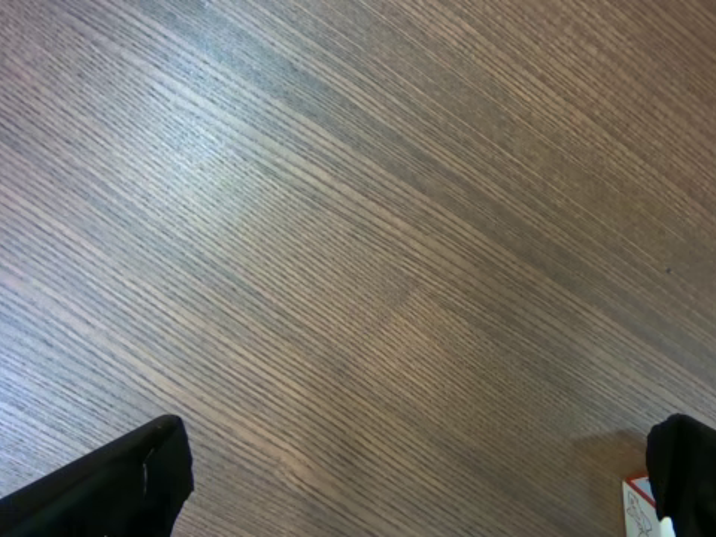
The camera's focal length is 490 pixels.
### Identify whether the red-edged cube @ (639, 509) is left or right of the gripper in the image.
right

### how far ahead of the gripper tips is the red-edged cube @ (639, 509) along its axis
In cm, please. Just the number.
7.3

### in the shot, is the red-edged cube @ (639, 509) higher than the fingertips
no

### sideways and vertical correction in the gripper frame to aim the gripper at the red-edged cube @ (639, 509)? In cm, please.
right 9.3, then down 11.6

